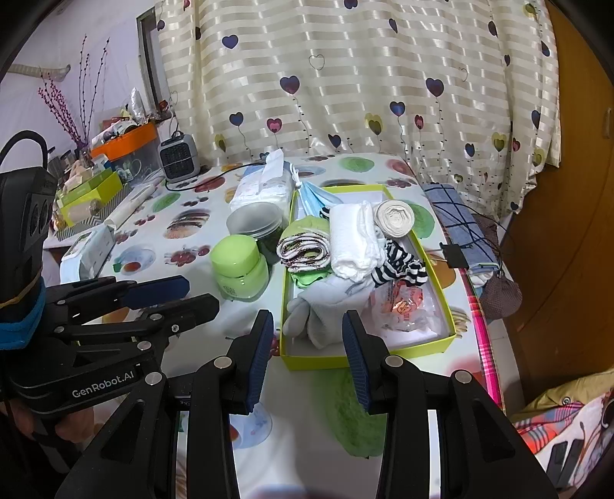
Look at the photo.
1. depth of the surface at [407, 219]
~24.6 centimetres
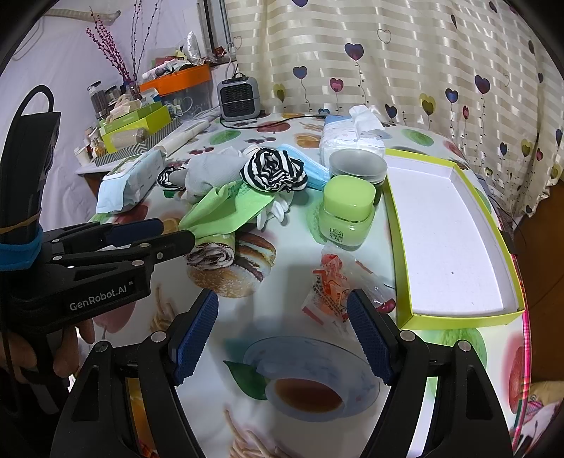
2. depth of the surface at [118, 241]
~14.8 centimetres
